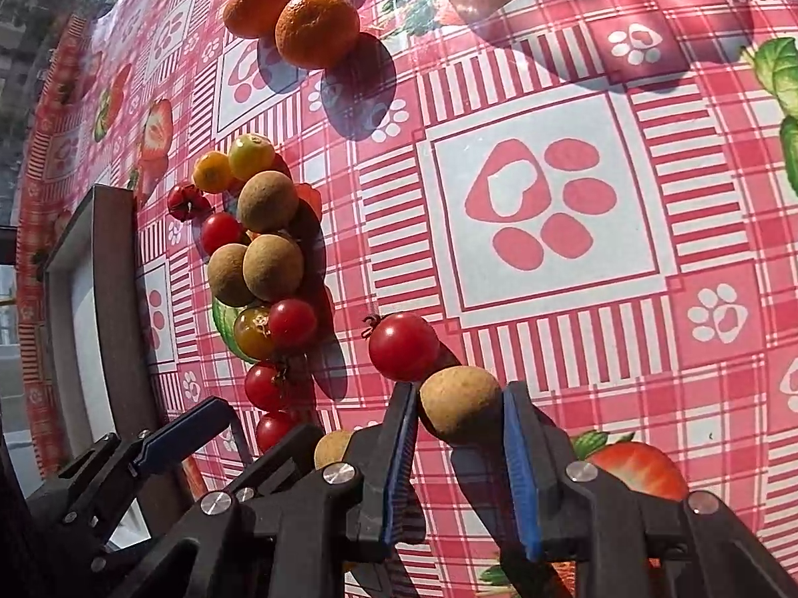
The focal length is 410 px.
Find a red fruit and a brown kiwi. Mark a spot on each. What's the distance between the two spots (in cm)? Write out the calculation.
Red fruit: at (402, 342), depth ≈ 12.0 cm
Brown kiwi: at (272, 266), depth ≈ 13.9 cm
Difference across the image ≈ 5.6 cm
Depth difference = 13.9 - 12.0 = 1.9 cm
Straight-line distance = sqrt(difference across the image^2 + depth difference^2) = sqrt(5.6^2 + 1.9^2) = 5.9 cm
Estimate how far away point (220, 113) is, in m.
0.19
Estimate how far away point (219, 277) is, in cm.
14.7
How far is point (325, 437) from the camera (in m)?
0.14
